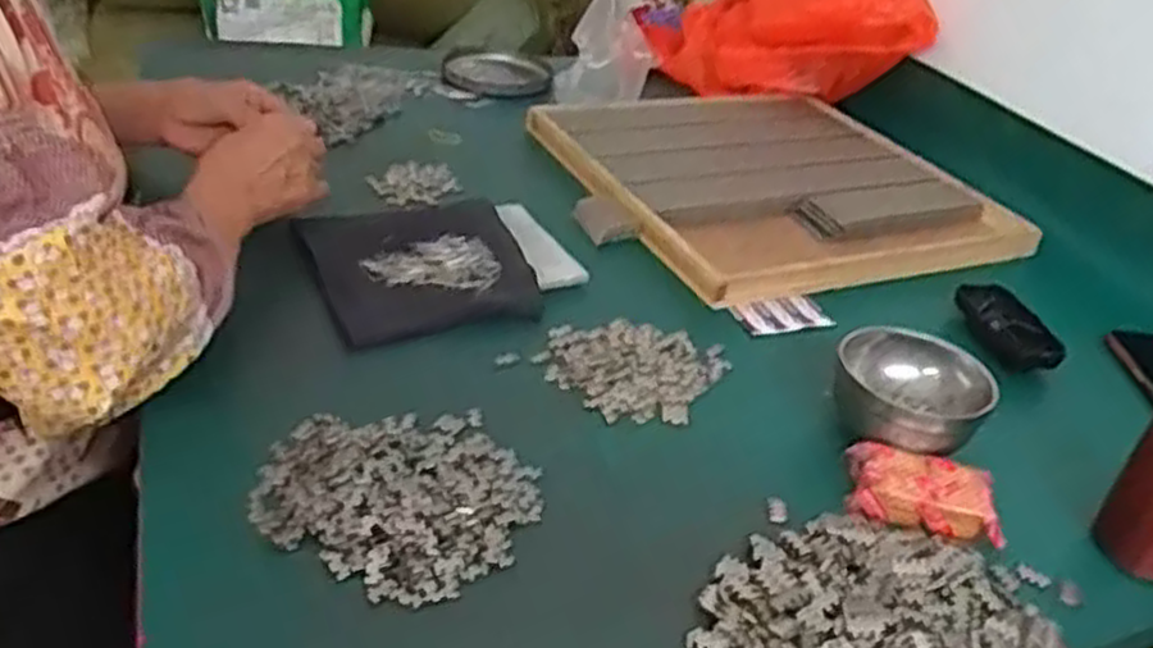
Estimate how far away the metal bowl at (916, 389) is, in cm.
70.0
